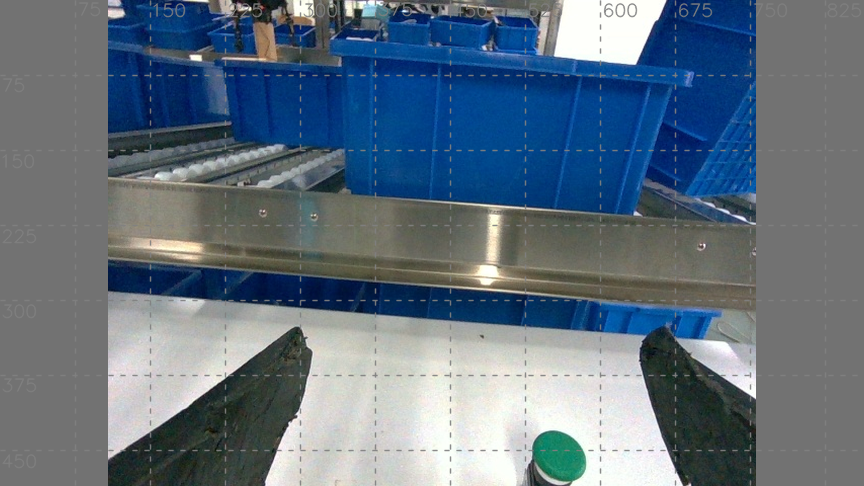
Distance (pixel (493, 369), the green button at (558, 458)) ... 18 centimeters
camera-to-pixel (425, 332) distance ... 51 centimeters
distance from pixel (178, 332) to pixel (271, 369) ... 50 centimeters
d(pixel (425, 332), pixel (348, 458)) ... 18 centimeters
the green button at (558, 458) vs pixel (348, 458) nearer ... the green button at (558, 458)
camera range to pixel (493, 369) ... 46 centimeters
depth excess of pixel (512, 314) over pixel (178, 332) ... 34 centimeters
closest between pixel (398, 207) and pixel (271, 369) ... pixel (271, 369)
